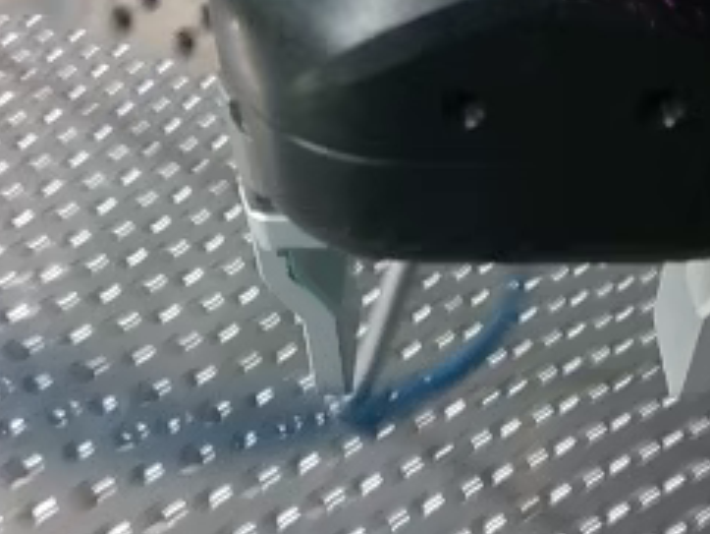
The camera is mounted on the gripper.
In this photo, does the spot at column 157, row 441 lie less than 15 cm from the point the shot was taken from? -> No
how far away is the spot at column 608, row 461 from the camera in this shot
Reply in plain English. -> Around 29.4 cm.
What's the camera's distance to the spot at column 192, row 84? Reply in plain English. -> Close to 40.6 cm.
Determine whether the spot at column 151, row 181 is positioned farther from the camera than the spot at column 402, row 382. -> Yes
